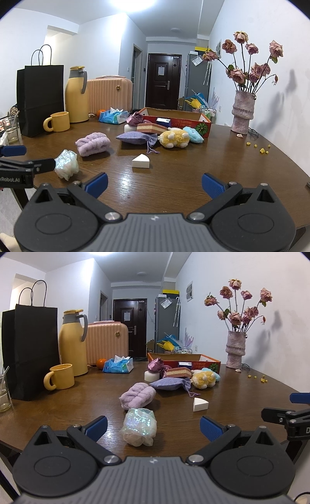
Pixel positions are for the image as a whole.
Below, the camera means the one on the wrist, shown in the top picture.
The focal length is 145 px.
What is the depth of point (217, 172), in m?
0.36
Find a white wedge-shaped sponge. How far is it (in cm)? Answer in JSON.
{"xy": [141, 161], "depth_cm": 35.9}
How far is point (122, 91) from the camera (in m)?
0.80
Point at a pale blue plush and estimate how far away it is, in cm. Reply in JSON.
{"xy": [192, 134], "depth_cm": 53.2}
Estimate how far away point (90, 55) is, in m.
2.76
